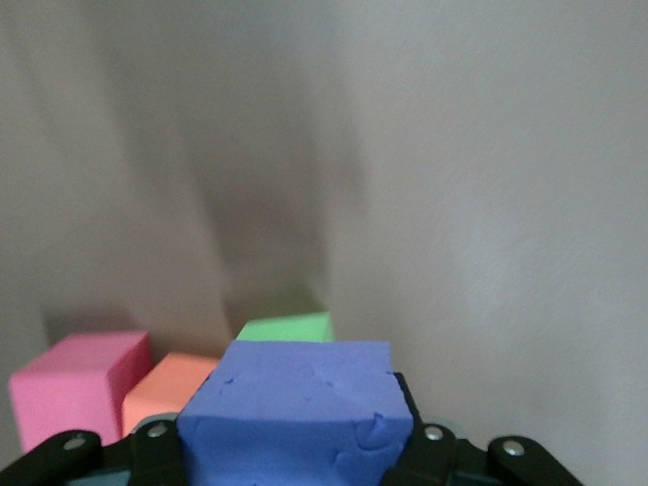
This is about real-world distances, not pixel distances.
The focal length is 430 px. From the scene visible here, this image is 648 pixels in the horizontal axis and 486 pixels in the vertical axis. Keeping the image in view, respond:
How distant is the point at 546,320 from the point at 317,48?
22.4 centimetres

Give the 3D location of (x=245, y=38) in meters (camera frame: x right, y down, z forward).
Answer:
(-0.047, -0.124, 0.258)

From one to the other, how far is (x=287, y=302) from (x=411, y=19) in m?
0.193

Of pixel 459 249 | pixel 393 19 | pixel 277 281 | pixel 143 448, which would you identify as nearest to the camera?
pixel 143 448

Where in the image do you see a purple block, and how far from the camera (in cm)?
(294, 415), 11.5 cm

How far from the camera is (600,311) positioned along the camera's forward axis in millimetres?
267

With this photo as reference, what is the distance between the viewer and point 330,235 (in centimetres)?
27.8

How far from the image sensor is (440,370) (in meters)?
0.289

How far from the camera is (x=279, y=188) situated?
0.904ft

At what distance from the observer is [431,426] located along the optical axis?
0.115 meters

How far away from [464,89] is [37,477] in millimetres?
256

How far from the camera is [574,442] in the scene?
0.289 m

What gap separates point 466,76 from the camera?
0.247 m

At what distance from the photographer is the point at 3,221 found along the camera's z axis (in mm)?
306

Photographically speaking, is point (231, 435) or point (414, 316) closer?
point (231, 435)

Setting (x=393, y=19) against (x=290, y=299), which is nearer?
(x=393, y=19)

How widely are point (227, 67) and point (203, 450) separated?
0.734 feet

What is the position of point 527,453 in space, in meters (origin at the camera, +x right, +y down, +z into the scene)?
(0.050, 0.051, 0.101)
